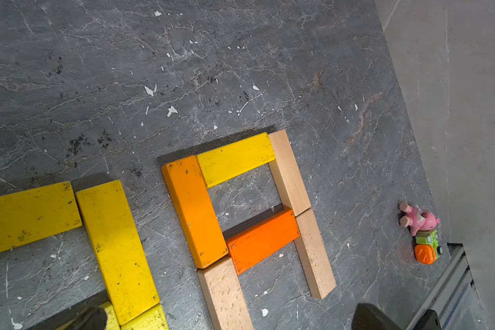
The physical width of the orange block located at (251, 245) comes out to 3.1 cm.
